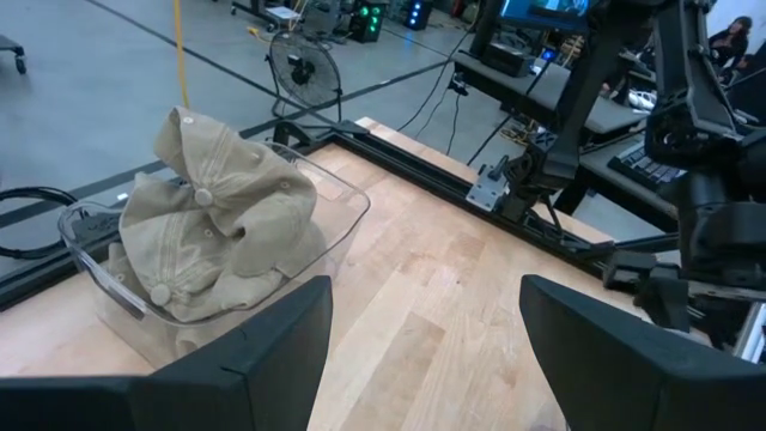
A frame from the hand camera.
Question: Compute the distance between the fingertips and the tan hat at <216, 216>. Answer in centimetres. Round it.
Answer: 30 cm

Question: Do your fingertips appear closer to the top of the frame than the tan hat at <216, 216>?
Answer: no

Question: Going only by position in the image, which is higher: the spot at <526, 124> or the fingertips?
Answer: the spot at <526, 124>

